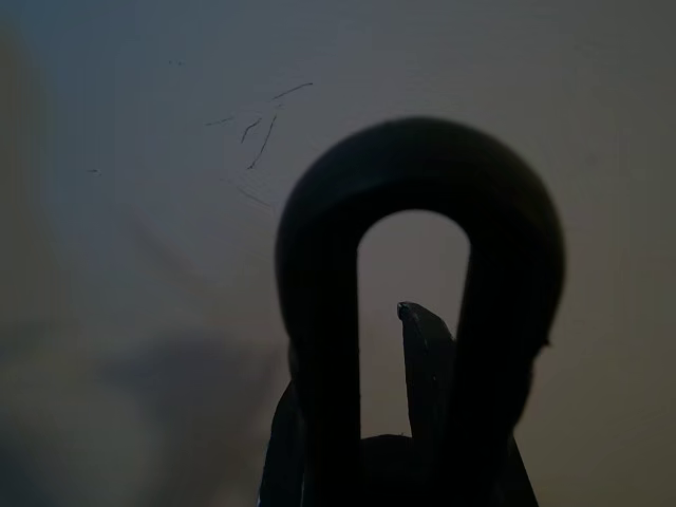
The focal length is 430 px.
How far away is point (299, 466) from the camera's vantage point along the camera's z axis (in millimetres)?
71

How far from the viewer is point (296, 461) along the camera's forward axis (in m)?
0.071

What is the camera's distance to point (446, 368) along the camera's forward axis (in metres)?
0.082

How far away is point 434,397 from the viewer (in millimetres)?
78

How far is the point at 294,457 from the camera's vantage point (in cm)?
7.2
